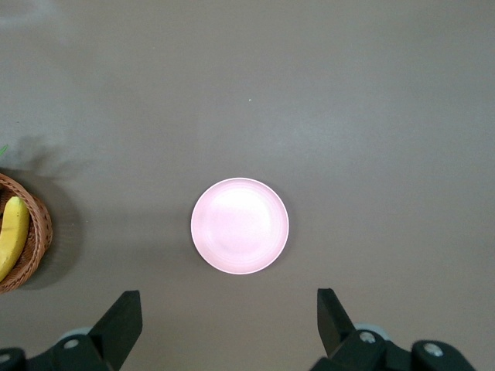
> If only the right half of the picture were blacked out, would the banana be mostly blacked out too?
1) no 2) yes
1
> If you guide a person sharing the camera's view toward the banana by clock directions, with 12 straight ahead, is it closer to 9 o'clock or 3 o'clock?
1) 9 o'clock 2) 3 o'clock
1
